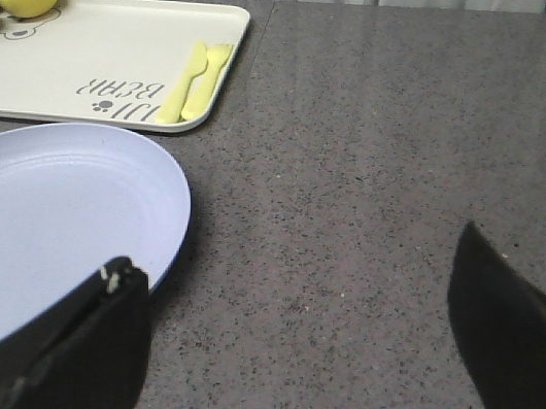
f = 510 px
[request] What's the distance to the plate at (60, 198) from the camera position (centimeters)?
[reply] 39.9
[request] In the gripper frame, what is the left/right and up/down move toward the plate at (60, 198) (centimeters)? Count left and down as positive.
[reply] [18.0, 10.4]
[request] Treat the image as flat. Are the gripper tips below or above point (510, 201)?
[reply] below
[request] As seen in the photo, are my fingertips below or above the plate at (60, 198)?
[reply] below
